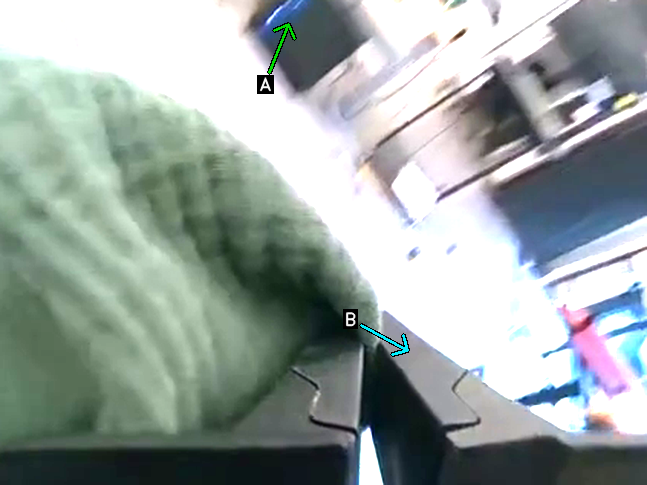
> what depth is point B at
8.1 centimeters
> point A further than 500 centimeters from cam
nope
